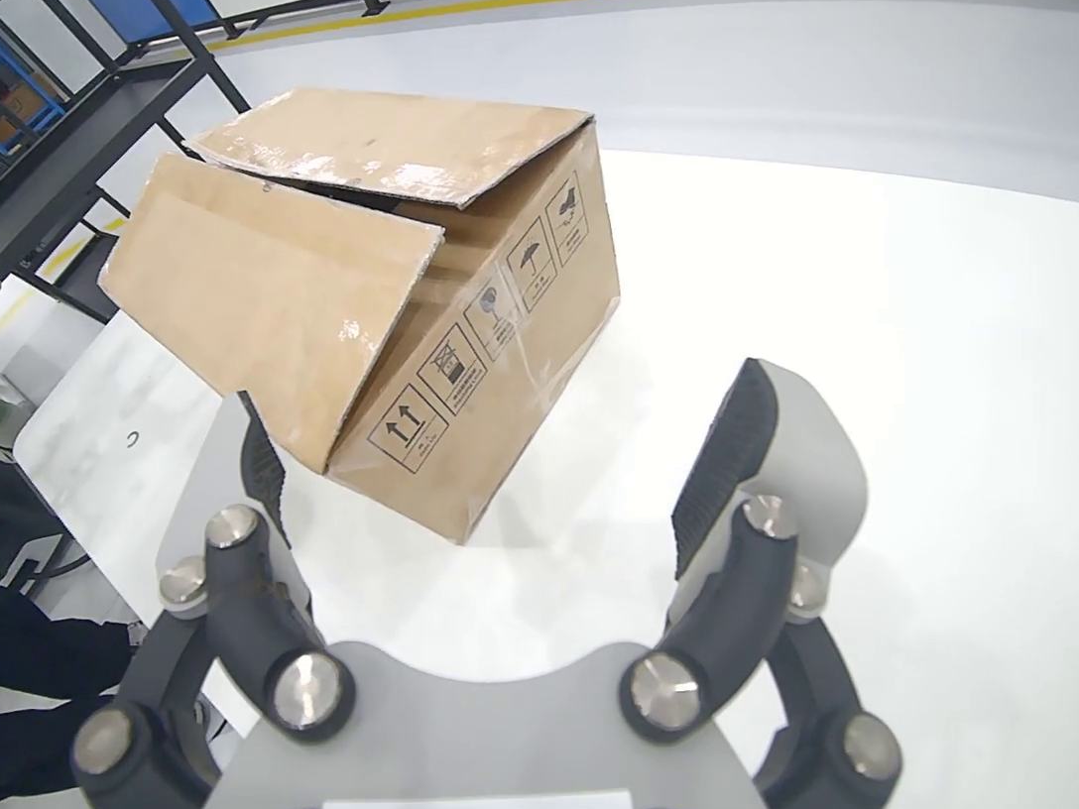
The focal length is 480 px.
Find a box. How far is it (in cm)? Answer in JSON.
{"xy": [358, 349], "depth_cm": 21.1}
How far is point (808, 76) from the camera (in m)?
1.44
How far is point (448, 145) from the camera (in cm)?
27.8
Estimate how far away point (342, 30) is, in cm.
274.1
